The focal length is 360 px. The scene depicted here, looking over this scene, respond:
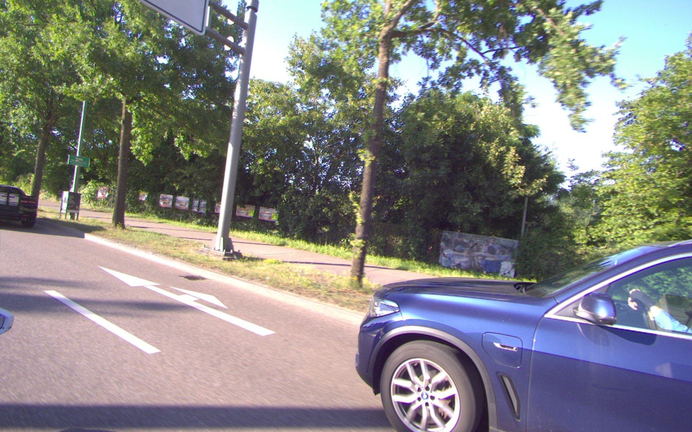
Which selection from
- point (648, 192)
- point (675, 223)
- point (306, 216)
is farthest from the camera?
point (306, 216)

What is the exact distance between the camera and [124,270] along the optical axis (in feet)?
24.6

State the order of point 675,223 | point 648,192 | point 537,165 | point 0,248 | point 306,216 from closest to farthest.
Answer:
point 0,248 → point 675,223 → point 648,192 → point 537,165 → point 306,216

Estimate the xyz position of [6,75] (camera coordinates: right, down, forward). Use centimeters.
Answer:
(-1548, -655, 1614)

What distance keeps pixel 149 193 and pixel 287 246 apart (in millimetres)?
15448

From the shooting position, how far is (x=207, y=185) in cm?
1972

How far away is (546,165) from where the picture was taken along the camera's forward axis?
17180 mm

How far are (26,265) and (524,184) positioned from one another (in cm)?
1613

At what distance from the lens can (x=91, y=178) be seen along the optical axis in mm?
31601

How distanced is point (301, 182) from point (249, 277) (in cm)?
1102

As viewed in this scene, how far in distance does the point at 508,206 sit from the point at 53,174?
112 feet

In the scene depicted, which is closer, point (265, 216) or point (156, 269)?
point (156, 269)

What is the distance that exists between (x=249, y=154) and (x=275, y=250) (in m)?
8.33

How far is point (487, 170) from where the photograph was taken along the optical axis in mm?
16921

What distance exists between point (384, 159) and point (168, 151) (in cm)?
1435

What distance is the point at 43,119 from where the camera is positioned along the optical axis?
19091 mm

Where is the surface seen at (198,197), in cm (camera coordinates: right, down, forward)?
(-902, -167, 2150)

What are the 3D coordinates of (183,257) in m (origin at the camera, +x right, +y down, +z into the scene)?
(-4.27, 0.79, 9.26)

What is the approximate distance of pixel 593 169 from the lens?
17.7 m

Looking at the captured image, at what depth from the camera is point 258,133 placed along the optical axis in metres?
16.9

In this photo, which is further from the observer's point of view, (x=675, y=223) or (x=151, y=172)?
(x=151, y=172)

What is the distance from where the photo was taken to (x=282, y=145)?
16589mm
